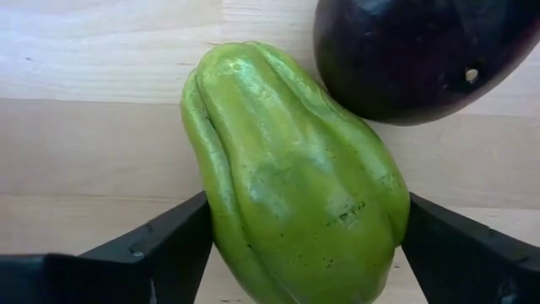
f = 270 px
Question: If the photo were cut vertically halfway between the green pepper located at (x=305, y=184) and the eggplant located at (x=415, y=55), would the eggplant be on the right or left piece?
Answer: right

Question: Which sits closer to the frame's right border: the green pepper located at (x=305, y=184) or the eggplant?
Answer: the eggplant

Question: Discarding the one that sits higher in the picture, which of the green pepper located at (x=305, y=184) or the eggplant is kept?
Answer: the green pepper

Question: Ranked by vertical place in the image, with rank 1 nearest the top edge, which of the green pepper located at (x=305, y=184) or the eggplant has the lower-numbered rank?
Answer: the eggplant

